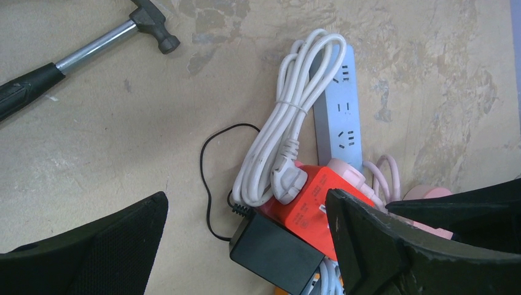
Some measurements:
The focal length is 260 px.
1. Would moving the gripper right in the camera's view bring it closer to the grey power strip?
yes
2. In OpenGL-style texture coordinates with v = 0 at the bottom of the image, which has the smaller v, the black adapter or the grey power strip?
the black adapter
3. If the gripper slid straight sideways into the grey power strip, which side of the grey power strip, as the camera sees it, would not take the hit, left or right?
right
4. In a coordinate system for this image where y increases upward, would the black adapter get a higher y value than the grey power strip?
no
